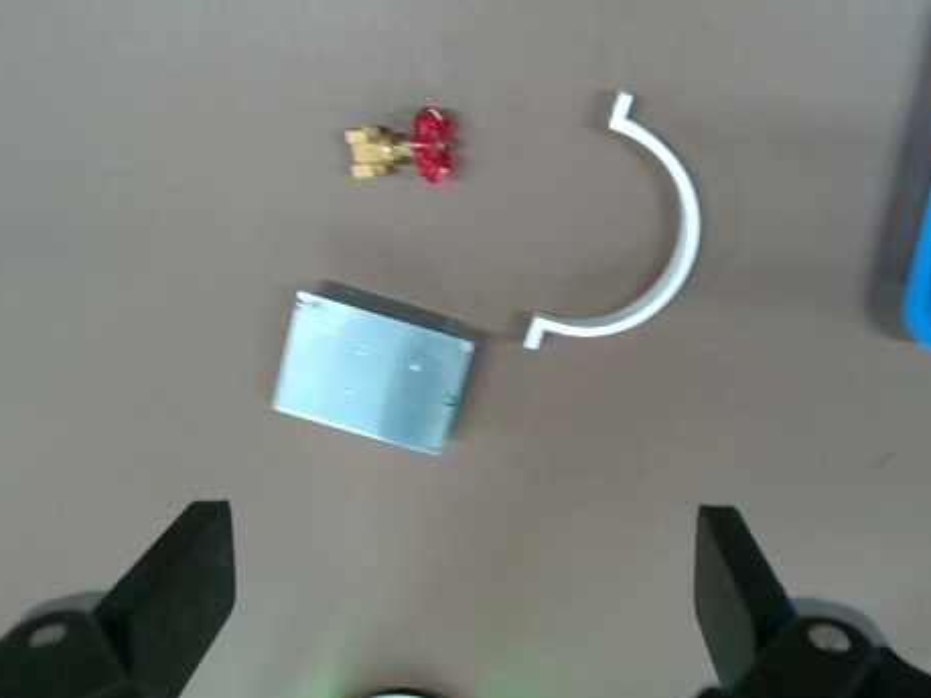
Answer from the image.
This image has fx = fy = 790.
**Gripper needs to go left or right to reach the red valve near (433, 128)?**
left

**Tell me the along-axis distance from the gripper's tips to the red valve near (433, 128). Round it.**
roughly 0.38 metres

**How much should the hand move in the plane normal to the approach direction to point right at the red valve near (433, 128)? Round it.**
0.04 metres to the left, 0.11 metres up

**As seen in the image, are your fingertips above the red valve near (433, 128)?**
no

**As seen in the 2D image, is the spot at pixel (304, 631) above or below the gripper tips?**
below

